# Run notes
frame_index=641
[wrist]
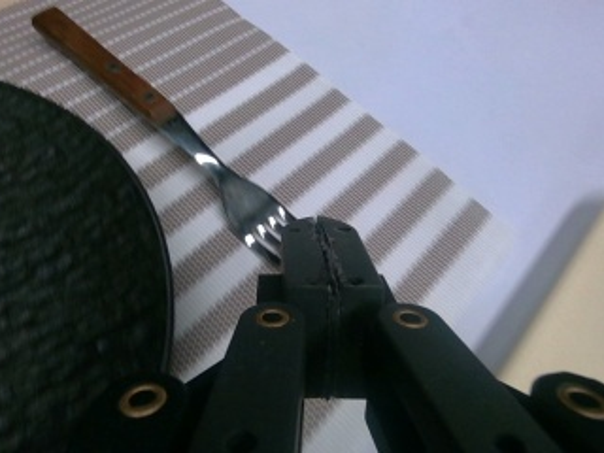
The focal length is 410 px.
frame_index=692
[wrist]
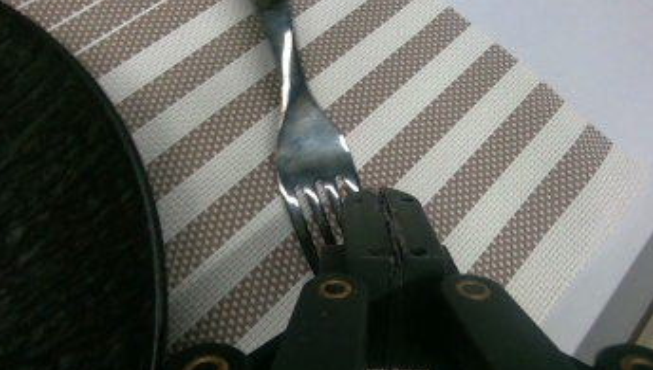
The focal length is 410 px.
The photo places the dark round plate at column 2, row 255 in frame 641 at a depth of 0.136 m.
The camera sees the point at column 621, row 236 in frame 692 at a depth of 0.132 m.
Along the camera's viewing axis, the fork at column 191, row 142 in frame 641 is 0.177 m out.
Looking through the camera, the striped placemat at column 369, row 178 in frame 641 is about 0.199 m away.
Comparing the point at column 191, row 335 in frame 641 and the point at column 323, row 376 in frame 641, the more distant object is the point at column 191, row 335 in frame 641.
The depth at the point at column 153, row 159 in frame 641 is 0.179 m.
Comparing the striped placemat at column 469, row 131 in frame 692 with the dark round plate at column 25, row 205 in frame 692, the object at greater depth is the striped placemat.
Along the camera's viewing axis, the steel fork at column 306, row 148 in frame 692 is 0.120 m out.
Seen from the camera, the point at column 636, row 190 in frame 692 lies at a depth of 0.138 m.
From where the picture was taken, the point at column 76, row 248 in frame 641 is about 0.139 m away.
